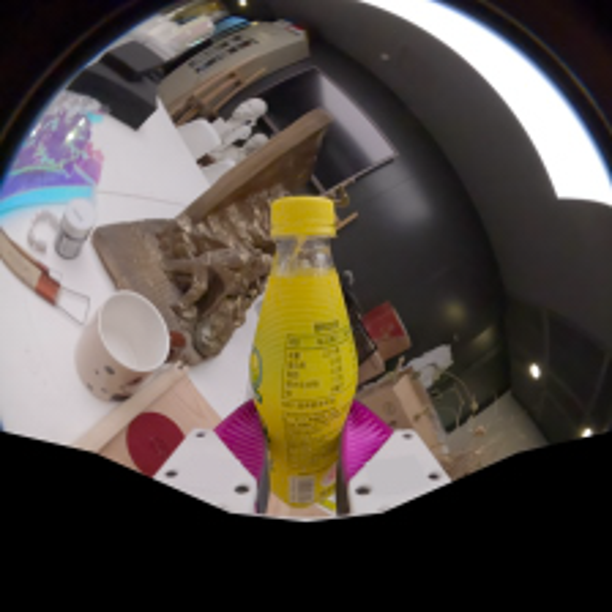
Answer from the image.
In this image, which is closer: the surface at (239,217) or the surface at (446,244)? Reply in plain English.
The surface at (239,217).
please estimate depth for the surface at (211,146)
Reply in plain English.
It's about 1.25 metres away.
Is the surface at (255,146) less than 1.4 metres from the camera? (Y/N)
N
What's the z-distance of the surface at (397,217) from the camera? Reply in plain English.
Depth: 2.14 metres.
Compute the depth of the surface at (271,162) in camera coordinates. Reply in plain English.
Somewhere near 0.33 metres.
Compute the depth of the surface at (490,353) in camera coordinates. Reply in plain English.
It's 2.73 metres away.
